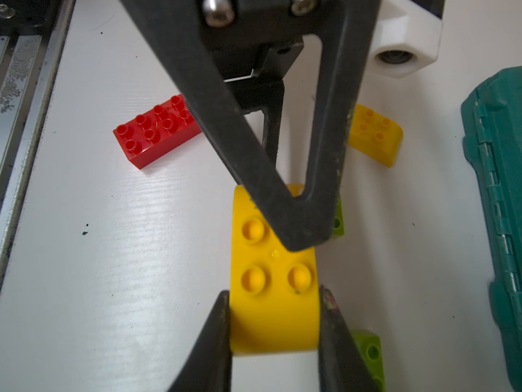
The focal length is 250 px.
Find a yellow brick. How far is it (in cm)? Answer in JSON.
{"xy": [274, 302], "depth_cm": 8.4}
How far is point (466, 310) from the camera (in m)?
0.191
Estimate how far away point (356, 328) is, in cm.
18.2
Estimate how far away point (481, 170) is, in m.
0.210
